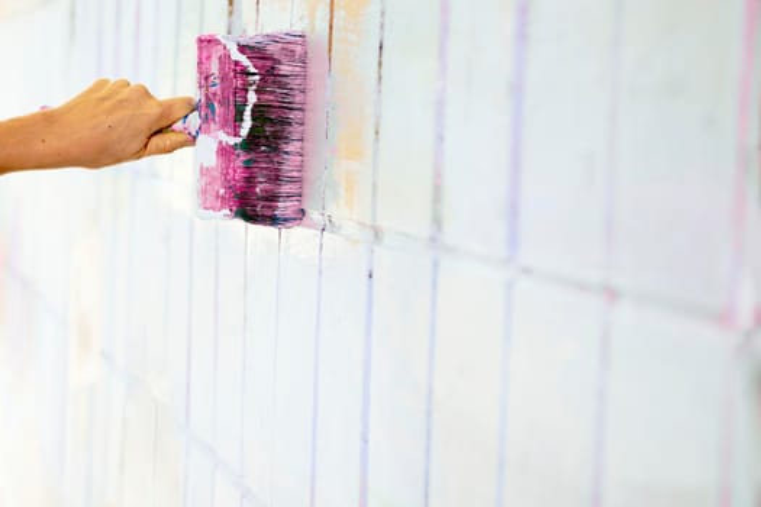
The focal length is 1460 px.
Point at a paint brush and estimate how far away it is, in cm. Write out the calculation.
Position in the image: (251, 126)
Edge pixels: (251, 36), (251, 222)
Size in pixels = 222 - 36 = 186 px
Actual size ≈ 17.5 cm
Distance from the camera = focal length * actual size / size in pixels = 1460 * 17.5 / 186 = 137.4 cm
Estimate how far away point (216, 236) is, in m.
1.610
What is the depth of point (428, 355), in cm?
123.3
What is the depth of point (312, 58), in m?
1.388
